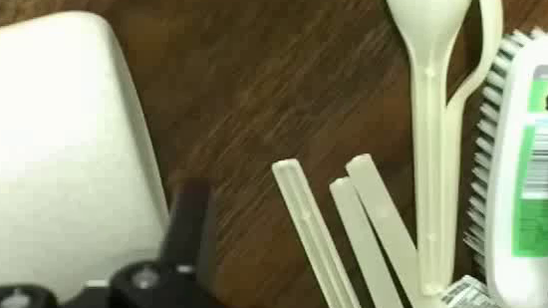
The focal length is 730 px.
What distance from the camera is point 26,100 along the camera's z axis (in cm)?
17.3

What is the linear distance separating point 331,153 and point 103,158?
0.385 feet

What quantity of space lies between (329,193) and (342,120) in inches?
1.18

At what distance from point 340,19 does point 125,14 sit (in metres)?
0.07

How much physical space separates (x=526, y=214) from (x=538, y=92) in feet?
0.16

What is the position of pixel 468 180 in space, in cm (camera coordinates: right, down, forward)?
(7.7, 1.0, 28.9)

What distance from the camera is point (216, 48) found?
9.85 inches

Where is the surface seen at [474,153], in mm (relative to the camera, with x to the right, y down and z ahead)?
(78, -1, 283)

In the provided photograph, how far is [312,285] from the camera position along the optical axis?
295 millimetres

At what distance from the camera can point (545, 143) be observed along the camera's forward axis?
26.1cm

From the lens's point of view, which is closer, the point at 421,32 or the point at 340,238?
the point at 421,32

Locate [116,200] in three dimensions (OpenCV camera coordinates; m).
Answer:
(-0.038, 0.011, 0.179)

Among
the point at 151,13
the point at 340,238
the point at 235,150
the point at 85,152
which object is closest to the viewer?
the point at 85,152

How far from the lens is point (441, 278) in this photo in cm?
29.4

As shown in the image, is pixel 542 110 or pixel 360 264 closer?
pixel 542 110

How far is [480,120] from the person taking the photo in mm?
277

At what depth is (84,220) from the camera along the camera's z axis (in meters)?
0.18

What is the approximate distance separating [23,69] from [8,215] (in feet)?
0.12

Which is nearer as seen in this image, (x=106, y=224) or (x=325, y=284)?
(x=106, y=224)

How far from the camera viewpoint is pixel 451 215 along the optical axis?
28.9 cm

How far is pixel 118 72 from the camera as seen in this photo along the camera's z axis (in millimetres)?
188

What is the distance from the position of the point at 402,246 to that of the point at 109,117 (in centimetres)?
15.2

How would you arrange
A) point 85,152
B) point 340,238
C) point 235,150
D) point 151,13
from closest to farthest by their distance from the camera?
1. point 85,152
2. point 151,13
3. point 235,150
4. point 340,238
